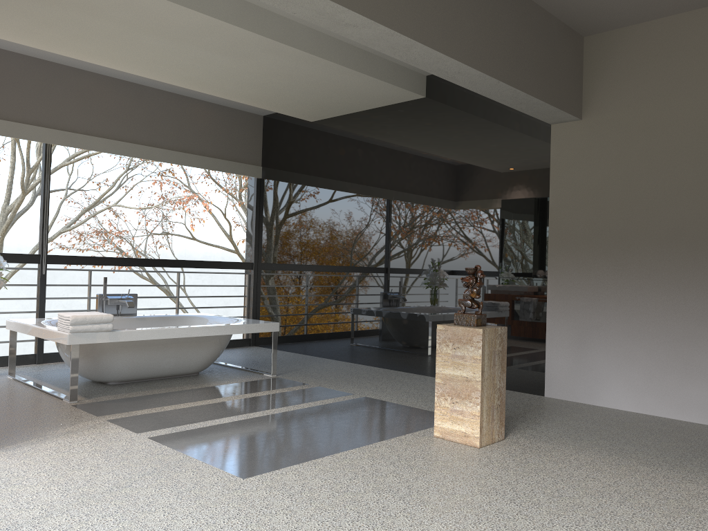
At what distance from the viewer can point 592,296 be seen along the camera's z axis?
4.94 meters

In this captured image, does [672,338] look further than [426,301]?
No

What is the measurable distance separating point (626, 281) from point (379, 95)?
9.72 ft

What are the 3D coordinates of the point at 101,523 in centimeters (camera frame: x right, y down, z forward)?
(-98, 103, 239)

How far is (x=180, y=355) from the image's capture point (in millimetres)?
5351

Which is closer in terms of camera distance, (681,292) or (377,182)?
(681,292)

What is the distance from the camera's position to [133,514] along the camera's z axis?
2.49 m

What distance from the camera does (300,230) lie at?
24.3 ft

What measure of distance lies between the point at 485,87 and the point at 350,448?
2565 mm

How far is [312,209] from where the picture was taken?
23.9 ft

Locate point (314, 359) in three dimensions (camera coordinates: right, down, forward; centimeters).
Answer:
(-44, 113, 690)

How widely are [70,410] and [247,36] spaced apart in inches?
118

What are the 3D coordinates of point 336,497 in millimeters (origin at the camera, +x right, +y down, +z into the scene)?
(-79, 1063, 2738)

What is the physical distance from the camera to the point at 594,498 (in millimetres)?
2819

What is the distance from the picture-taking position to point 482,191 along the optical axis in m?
5.68

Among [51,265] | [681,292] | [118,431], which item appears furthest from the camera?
[51,265]

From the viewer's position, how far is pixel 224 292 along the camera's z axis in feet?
31.4

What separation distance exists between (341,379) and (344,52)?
9.64ft

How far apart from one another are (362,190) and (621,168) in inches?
109

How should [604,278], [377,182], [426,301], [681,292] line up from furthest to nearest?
[377,182] > [426,301] > [604,278] > [681,292]

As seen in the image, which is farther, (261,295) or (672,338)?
(261,295)

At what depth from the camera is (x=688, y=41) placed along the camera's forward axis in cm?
451

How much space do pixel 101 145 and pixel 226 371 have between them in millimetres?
2734
